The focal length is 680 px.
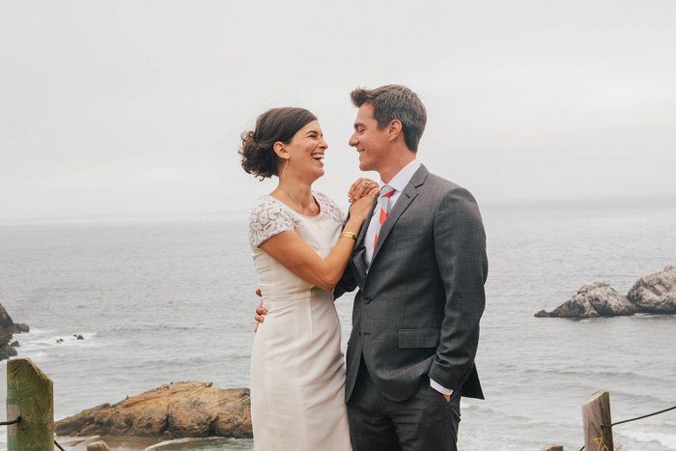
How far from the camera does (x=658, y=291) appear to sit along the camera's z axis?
59.0 m

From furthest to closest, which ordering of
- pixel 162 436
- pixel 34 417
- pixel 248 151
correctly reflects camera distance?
pixel 162 436 → pixel 248 151 → pixel 34 417

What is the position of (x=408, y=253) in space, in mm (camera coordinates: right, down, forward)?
(312, 123, 3006)

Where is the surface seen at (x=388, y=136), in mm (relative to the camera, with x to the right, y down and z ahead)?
(241, -422, 3246)

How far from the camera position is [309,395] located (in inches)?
128

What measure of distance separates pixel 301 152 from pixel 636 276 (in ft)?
273

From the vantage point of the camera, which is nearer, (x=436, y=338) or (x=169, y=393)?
(x=436, y=338)

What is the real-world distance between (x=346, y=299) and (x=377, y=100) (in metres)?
75.7

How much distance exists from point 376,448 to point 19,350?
5580 centimetres

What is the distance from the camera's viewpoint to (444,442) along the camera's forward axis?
9.72 ft

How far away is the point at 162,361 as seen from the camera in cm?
5494

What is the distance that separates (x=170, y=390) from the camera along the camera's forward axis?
92.7ft

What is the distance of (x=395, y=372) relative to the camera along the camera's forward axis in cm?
299

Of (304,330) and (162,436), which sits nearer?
(304,330)

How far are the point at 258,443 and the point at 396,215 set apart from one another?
1.37 metres

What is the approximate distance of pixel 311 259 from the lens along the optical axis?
3.23 m

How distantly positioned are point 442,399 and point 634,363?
5066 cm

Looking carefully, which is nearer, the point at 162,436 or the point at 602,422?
the point at 602,422

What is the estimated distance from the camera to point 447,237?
2.94 meters

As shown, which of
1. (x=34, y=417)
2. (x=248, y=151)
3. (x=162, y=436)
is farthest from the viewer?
(x=162, y=436)

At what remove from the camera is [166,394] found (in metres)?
28.3

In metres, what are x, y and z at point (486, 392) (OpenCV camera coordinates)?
(9.13, 10.28, 42.09)

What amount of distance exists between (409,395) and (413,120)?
1.28 metres
